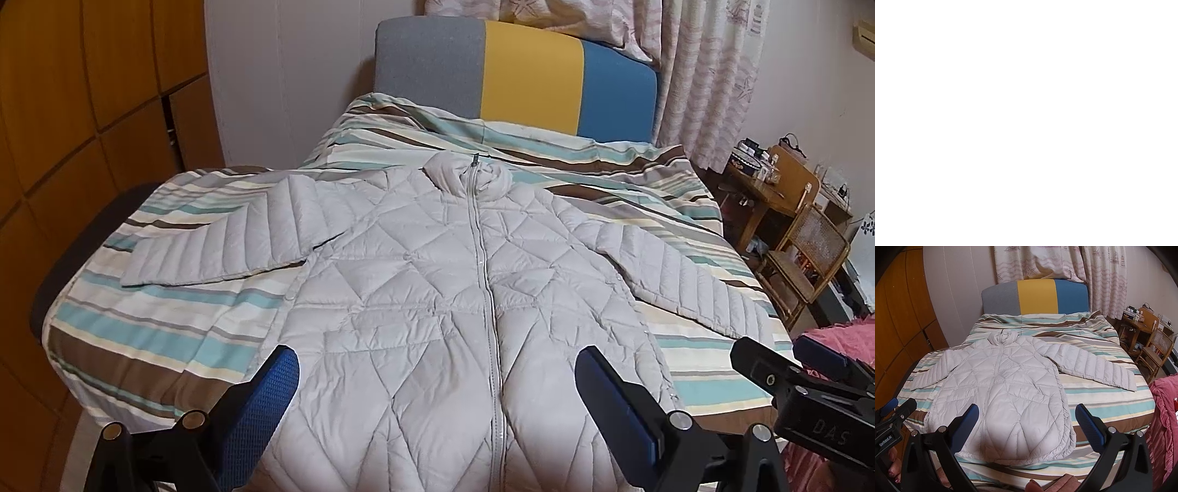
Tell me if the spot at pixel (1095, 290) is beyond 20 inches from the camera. yes
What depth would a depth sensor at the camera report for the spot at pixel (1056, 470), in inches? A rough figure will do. 10 inches
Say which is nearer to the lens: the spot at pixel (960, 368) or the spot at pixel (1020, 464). the spot at pixel (1020, 464)
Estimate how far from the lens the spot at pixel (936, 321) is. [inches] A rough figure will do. 50 inches
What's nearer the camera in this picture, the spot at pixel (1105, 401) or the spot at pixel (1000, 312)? the spot at pixel (1105, 401)
